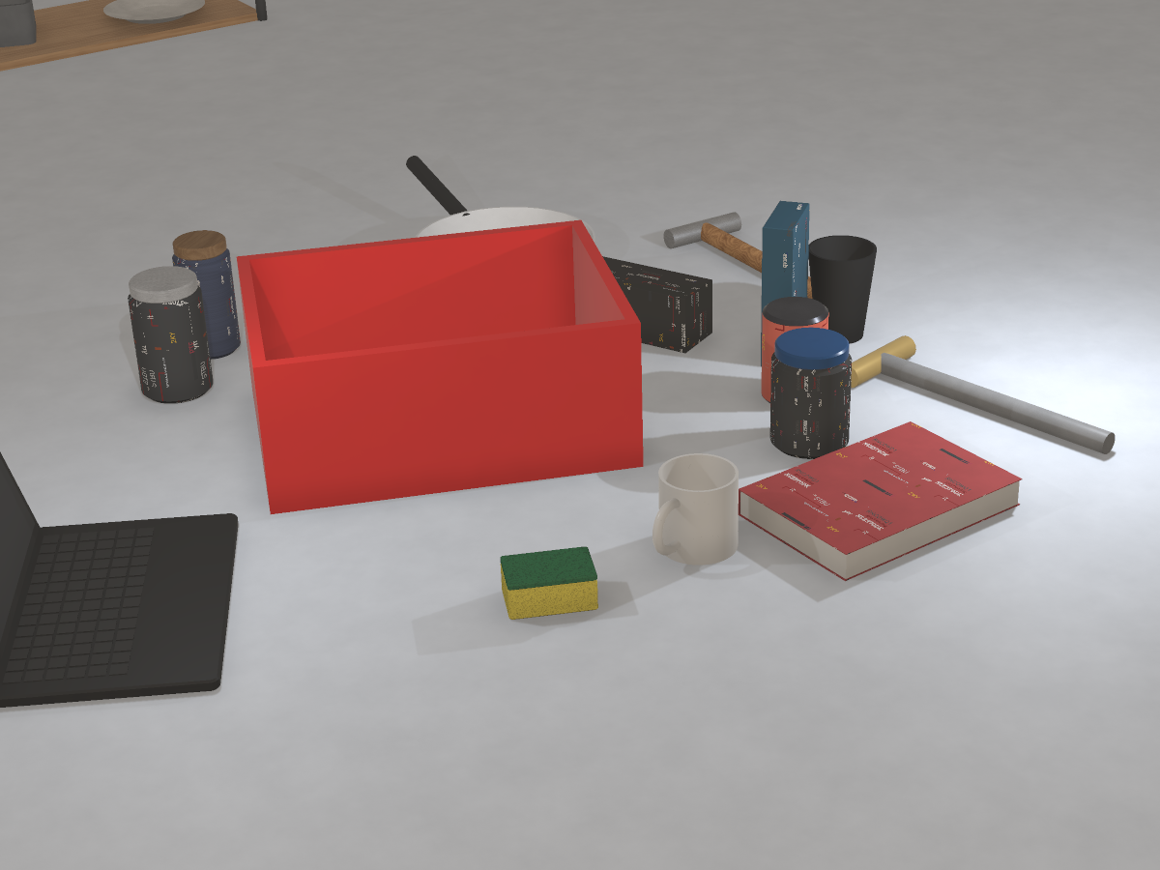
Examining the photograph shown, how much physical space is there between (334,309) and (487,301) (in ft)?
0.59

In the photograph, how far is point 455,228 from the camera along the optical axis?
8.829 feet

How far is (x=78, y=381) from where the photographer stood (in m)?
2.37

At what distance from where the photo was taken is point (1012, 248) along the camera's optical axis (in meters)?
2.65

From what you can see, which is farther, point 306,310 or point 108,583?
point 306,310

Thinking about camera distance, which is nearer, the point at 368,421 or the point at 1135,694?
the point at 1135,694

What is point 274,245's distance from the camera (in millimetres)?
2737

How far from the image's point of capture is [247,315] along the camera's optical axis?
211.2cm

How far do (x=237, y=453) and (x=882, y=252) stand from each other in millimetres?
938

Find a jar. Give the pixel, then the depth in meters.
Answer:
(810, 392), 2.104 meters

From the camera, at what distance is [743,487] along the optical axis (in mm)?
2034

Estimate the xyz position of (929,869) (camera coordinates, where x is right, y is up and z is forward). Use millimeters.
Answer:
(272, -339, 1552)

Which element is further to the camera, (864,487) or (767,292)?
(767,292)

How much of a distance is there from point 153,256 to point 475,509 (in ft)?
2.82

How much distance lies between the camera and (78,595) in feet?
6.31

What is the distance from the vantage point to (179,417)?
2.28 m

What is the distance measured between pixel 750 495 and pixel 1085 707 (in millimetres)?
429

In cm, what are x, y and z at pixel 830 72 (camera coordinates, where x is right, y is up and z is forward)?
(42.1, 60.7, 333.9)
